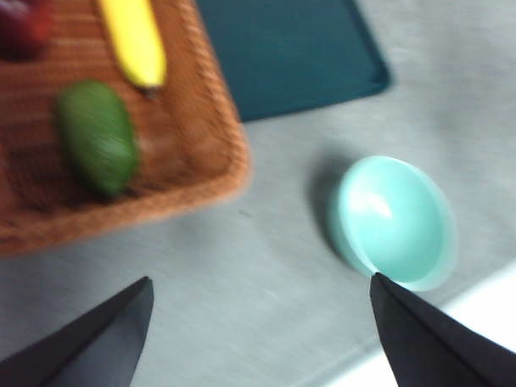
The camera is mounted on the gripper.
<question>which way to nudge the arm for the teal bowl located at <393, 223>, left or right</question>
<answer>right</answer>
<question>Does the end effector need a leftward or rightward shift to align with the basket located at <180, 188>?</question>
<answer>left</answer>
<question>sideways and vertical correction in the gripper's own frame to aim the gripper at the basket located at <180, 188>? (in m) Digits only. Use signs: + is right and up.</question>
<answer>[-0.063, -0.026]</answer>
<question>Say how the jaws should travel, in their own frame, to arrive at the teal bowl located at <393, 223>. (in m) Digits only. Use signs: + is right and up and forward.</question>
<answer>[0.136, -0.102, 0.266]</answer>
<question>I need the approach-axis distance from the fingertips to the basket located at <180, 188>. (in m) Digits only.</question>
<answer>0.164</answer>
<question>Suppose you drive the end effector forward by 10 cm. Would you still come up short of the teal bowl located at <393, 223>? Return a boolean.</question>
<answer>True</answer>
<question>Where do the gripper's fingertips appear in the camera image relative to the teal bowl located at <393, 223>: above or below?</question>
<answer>Below</answer>
